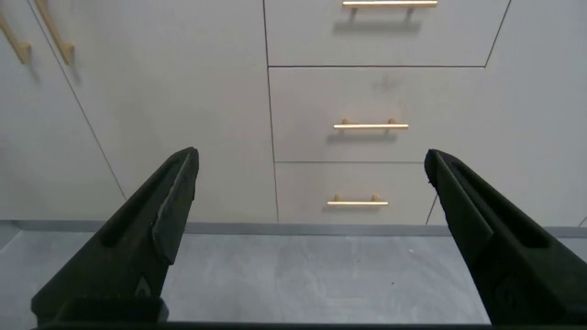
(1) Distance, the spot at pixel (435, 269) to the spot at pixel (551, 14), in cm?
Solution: Around 58.7 cm, point to point.
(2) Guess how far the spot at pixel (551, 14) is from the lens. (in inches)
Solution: I'd estimate 20.2 in.
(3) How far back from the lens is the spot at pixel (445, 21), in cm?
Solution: 51.9 cm, roughly.
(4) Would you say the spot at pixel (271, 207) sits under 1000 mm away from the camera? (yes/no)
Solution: yes
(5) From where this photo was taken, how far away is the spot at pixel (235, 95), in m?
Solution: About 0.593 m from the camera.
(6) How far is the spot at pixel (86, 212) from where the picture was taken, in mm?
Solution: 826 mm.
